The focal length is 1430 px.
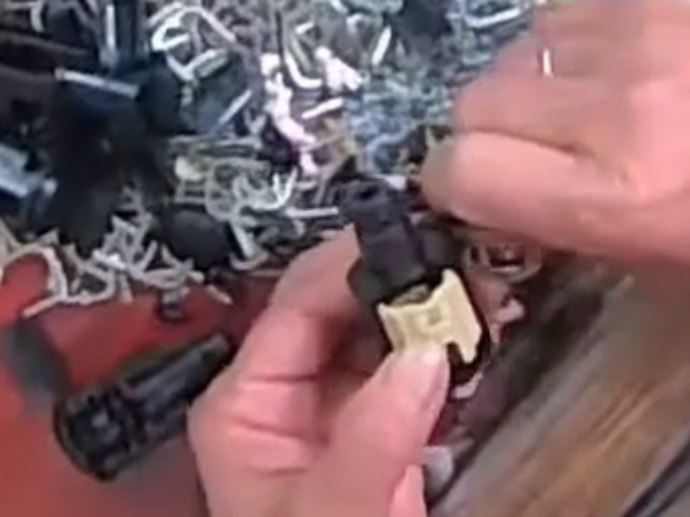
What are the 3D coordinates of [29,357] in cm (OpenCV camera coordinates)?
(-9.2, 2.9, 42.8)

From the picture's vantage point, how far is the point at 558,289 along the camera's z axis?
41.1cm

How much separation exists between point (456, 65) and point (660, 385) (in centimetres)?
10.6

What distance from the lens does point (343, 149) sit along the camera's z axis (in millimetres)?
398

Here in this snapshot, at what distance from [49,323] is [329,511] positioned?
0.402ft

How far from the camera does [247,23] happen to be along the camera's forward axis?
0.397m

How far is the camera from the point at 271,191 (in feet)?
1.325

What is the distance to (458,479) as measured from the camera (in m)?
0.417

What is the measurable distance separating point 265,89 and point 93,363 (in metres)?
0.098

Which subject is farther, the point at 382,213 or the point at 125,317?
the point at 125,317

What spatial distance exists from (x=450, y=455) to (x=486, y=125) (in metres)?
0.125

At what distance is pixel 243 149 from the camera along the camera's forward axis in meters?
0.399

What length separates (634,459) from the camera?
40.2 centimetres

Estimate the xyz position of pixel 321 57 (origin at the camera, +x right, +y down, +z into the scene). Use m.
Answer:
(-0.006, -0.055, 0.392)

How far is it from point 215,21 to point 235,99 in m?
0.023

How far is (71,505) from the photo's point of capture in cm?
44.1

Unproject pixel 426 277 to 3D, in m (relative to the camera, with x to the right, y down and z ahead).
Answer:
(0.019, 0.004, 0.340)

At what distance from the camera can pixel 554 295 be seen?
0.411 meters

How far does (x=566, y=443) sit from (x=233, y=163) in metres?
0.123

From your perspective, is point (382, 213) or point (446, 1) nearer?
point (382, 213)

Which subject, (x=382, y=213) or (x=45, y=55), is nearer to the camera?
(x=382, y=213)
